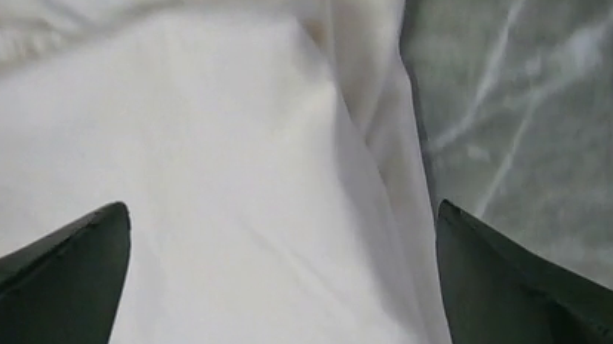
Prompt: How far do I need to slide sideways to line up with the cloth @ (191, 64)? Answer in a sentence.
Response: The horizontal offset in the image from the tool tip to the cloth @ (191, 64) is 3.8 centimetres to the left.

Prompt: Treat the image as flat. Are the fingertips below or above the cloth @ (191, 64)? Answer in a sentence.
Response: The fingertips appear below the cloth @ (191, 64) in the image.

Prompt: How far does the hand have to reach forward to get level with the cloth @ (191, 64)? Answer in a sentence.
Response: The along-axis distance from the fingertips to the cloth @ (191, 64) works out to 8.9 centimetres.

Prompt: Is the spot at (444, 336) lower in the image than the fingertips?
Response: Yes.

